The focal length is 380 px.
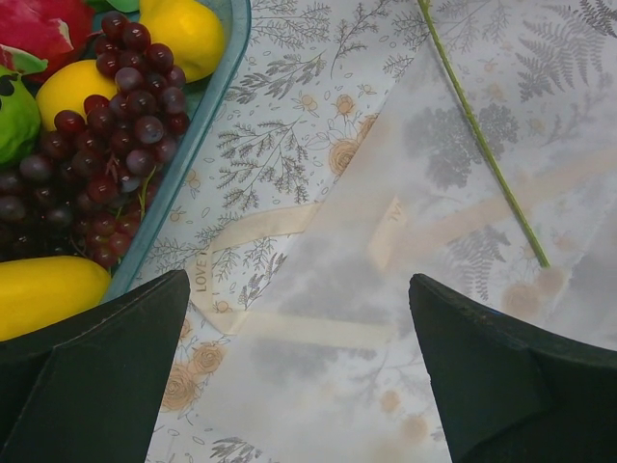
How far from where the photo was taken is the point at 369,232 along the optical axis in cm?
38.1

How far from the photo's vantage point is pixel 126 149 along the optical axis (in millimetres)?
278

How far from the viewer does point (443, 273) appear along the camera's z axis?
1.278 feet

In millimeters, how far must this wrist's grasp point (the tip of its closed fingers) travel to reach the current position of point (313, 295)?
229

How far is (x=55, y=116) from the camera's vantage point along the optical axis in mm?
275

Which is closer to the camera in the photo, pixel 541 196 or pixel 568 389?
pixel 568 389

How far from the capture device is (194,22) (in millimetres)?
301

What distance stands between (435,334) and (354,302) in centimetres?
26.0

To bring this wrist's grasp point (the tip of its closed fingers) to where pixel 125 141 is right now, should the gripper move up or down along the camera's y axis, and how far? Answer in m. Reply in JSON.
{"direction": "up", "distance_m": 0.087}

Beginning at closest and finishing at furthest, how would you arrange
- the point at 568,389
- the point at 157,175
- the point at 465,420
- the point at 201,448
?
the point at 568,389
the point at 465,420
the point at 157,175
the point at 201,448

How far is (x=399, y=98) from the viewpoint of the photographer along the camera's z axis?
0.389 metres

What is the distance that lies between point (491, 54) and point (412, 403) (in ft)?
1.238

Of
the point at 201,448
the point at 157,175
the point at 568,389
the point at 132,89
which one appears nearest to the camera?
the point at 568,389

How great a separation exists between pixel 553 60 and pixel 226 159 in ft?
1.221

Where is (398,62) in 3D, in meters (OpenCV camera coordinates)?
(0.102, -0.179, 0.391)

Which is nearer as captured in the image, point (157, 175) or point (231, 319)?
point (157, 175)

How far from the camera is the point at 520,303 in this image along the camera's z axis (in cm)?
39.8

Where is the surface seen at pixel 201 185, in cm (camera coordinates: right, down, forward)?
(-9.6, -4.8, 36.7)

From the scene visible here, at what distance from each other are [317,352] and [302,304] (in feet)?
0.165

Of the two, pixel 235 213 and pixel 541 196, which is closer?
pixel 235 213

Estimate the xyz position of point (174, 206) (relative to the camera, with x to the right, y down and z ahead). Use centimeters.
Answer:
(-12.1, -2.7, 36.3)

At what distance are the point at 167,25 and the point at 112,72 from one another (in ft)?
0.188

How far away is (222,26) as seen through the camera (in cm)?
31.4

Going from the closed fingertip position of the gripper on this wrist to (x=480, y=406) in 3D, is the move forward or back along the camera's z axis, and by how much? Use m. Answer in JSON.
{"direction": "back", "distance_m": 0.058}

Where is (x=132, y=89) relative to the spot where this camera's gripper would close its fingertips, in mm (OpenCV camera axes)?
(-123, -126, 128)

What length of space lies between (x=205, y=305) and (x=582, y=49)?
1.606ft

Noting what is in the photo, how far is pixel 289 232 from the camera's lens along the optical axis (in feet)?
1.226
